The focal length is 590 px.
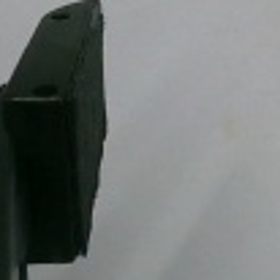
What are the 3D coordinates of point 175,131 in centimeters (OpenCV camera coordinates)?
(1.1, -0.3, 18.2)

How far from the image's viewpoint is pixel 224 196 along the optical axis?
0.572 ft

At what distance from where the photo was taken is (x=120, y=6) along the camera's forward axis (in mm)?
201

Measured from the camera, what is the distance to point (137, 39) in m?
0.20

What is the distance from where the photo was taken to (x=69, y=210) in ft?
0.28

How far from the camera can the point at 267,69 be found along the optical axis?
7.86 inches

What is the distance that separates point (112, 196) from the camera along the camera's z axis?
0.17 meters

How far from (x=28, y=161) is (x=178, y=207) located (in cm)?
9.2

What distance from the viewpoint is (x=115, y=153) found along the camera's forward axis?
6.89 inches

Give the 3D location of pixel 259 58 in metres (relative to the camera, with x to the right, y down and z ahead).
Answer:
(0.042, -0.028, 0.201)

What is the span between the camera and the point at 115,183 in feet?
0.56

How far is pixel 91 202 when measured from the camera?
3.81 inches

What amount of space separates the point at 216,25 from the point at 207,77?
0.02 m

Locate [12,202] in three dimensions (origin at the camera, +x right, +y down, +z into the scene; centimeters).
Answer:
(-1.5, 0.7, 7.1)
